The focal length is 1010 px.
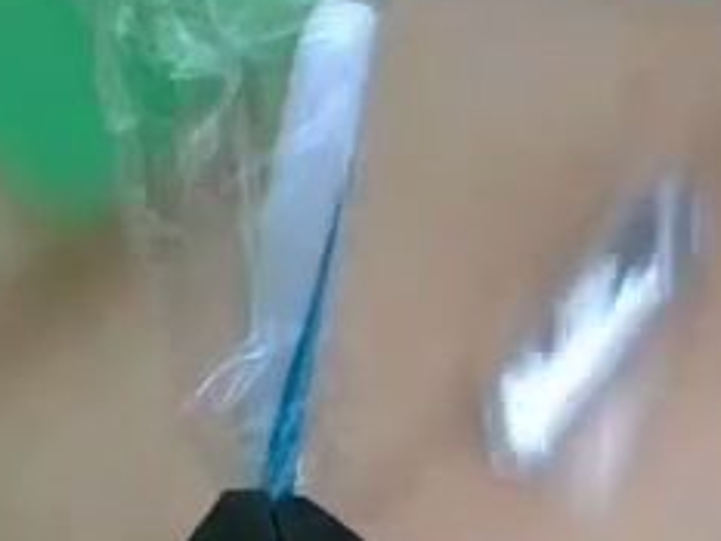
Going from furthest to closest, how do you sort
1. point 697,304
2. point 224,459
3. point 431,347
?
point 697,304
point 431,347
point 224,459

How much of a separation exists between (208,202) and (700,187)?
12.8cm

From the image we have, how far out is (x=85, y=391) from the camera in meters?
0.221

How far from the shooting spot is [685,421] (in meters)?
0.255

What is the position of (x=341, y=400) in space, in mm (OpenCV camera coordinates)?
(-5, 30, 235)

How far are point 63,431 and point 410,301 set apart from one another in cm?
8.8

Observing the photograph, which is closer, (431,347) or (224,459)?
(224,459)

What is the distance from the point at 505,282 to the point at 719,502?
0.235 ft

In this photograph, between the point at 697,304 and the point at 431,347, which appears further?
the point at 697,304

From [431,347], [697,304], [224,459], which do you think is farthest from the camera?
[697,304]

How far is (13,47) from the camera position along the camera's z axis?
244mm

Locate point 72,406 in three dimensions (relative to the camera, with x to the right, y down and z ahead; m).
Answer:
(-0.065, 0.031, 0.219)

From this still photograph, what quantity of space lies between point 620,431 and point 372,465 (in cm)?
6.1

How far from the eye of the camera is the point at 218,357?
23.1 centimetres

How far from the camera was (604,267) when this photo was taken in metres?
0.264

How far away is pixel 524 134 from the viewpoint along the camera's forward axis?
0.272 metres

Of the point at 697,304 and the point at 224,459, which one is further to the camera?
the point at 697,304

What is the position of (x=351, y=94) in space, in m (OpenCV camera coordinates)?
(-0.004, -0.044, 0.264)

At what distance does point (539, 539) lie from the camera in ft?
0.772

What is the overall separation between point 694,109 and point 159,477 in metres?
0.172

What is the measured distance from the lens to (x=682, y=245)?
0.890 ft

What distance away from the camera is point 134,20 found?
0.254m

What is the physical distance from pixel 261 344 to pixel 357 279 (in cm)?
2.9
